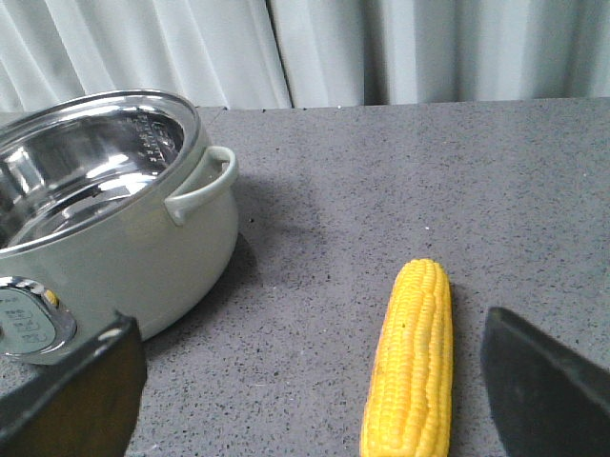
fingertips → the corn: 168 mm
